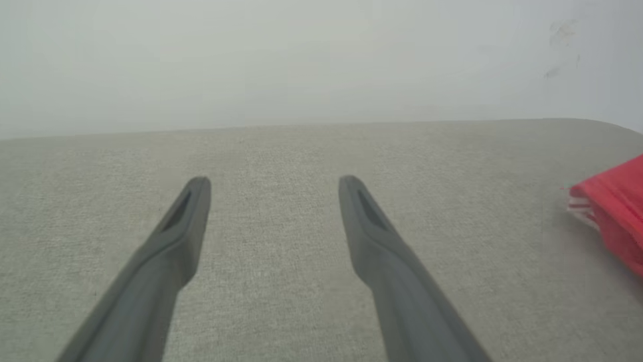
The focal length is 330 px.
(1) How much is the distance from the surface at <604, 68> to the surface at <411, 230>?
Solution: around 0.794 m
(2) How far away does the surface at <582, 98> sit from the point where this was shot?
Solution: around 0.783 m
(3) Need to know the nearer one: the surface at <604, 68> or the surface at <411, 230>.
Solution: the surface at <411, 230>
